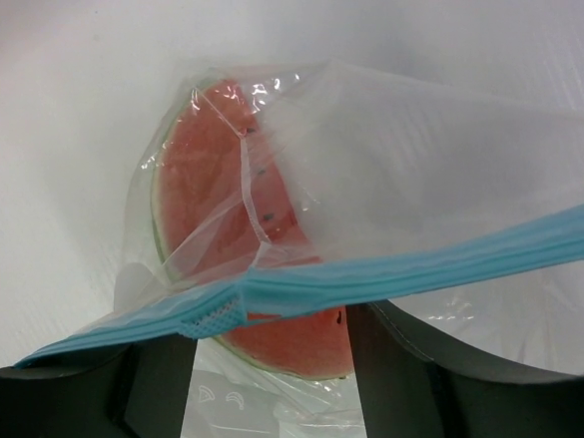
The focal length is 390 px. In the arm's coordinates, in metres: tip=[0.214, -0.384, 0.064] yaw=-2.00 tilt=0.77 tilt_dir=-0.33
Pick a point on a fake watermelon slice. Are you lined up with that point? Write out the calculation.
Fake watermelon slice: at (210, 191)
Spot straight below the gripper: (282, 268)
Gap right in the image: about -0.032 m
Gap up in the image: about 0.039 m
Image right, in the arm's axes = (cos(yaw), sin(yaw)) = (cos(-2.00), sin(-2.00)) = (-0.416, -0.909)
Image up, in the arm's axes = (-sin(yaw), cos(yaw)) = (0.909, -0.416)
Move = gap right * image right + gap up * image up = -0.032 * (-0.416, -0.909) + 0.039 * (0.909, -0.416) = (0.049, 0.013) m
New position = tip + move = (0.214, -0.384) + (0.049, 0.013) = (0.263, -0.371) m
Length of the move = sqrt(0.049^2 + 0.013^2) = 0.051 m
Lined up (within 0.02 m)? 0.051 >= 0.02, so no
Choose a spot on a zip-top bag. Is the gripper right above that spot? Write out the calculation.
Zip-top bag: at (394, 161)
Spot straight below the gripper: (282, 268)
Gap right in the image: about 0.053 m
Gap up in the image: about 0.052 m
Image right, in the arm's axes = (cos(yaw), sin(yaw)) = (cos(-2.00), sin(-2.00)) = (-0.416, -0.909)
Image up, in the arm's axes = (-sin(yaw), cos(yaw)) = (0.909, -0.416)
Move = gap right * image right + gap up * image up = 0.053 * (-0.416, -0.909) + 0.052 * (0.909, -0.416) = (0.025, -0.070) m
New position = tip + move = (0.214, -0.384) + (0.025, -0.070) = (0.239, -0.454) m
Length of the move = sqrt(0.025^2 + (-0.070)^2) = 0.074 m
Lined up (within 0.02 m)? 0.074 >= 0.02, so no
